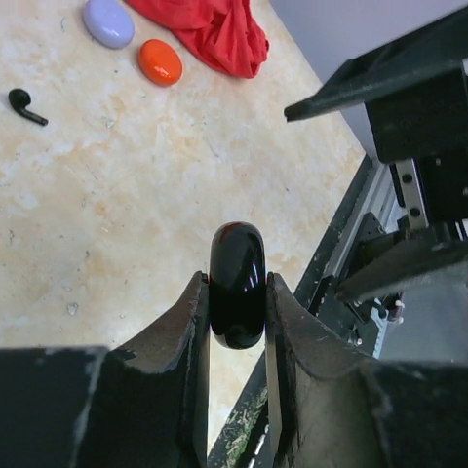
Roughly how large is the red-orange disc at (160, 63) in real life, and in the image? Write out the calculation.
Physical span: about 4.9 cm
Edges: (142, 45), (177, 80)
Span in pixels = sqrt((177 - 142)^2 + (80 - 45)^2) = 49 px
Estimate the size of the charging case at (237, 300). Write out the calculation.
Physical span: about 4.7 cm
Edges: (237, 222), (237, 349)
Span in pixels = 349 - 222 = 127 px
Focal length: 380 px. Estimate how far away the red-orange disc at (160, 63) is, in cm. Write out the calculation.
Distance = focal length * physical span / span in pixels = 380 * 4.9 / 49 = 38.0 cm
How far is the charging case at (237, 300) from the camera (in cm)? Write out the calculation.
Distance = focal length * physical span / span in pixels = 380 * 4.7 / 127 = 14.1 cm
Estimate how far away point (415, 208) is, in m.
0.21
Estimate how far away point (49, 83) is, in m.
0.32
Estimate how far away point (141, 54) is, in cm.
38.5
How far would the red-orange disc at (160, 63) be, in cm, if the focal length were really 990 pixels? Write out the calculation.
Distance = focal length * physical span / span in pixels = 990 * 4.9 / 49 = 99.0 cm
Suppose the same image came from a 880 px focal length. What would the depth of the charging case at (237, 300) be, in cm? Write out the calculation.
Distance = focal length * physical span / span in pixels = 880 * 4.7 / 127 = 32.6 cm
